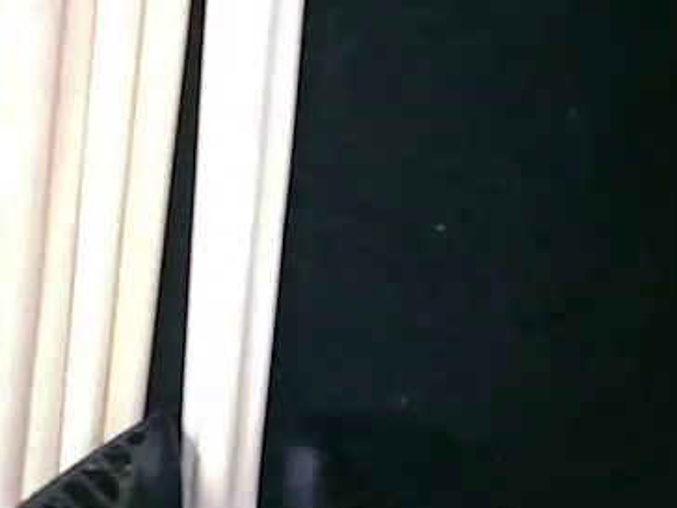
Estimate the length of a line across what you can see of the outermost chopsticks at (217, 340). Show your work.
Physical size ~ 1.2 cm
Edge pixels: (186, 339), (270, 344)
Size in the image = sqrt((270 - 186)**2 + (344 - 339)**2) = 84 px
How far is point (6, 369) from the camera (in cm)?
11.8
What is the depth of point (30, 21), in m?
0.106
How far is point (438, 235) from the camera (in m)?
0.116
